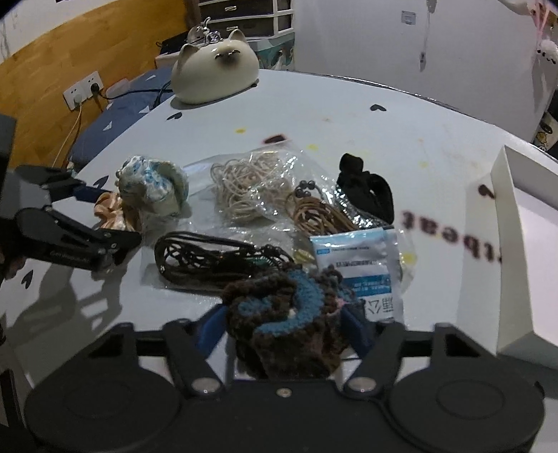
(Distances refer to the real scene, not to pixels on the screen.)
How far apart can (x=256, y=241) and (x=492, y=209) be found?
0.285 metres

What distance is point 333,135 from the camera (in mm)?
346

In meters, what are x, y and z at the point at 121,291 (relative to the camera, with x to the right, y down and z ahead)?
(-0.153, 0.061, 0.220)

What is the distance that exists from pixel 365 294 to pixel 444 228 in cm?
12.9

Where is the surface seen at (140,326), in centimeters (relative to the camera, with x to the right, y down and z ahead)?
(-12.1, 8.4, 19.7)

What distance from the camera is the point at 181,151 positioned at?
1.156 ft

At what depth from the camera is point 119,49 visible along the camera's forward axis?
0.763 m

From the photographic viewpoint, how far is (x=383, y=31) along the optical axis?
0.786m

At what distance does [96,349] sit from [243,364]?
131 mm

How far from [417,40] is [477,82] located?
29.2cm

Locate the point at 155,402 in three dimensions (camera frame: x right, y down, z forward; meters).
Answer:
(-0.027, 0.037, 0.044)

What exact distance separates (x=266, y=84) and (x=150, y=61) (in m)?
0.855

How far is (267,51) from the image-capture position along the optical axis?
0.834 metres

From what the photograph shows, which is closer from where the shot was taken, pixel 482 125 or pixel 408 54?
pixel 482 125

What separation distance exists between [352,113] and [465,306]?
32.6 cm

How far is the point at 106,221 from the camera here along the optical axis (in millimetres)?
237

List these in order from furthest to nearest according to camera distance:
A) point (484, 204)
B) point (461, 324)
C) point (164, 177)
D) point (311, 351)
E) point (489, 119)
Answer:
point (489, 119) → point (484, 204) → point (164, 177) → point (461, 324) → point (311, 351)

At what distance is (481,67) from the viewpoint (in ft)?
2.189

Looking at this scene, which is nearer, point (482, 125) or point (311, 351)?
point (311, 351)

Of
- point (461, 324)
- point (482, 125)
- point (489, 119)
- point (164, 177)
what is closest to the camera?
point (461, 324)

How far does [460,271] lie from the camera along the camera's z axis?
0.677 feet

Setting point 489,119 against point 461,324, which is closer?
point 461,324

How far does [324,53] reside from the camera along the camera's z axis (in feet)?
3.200
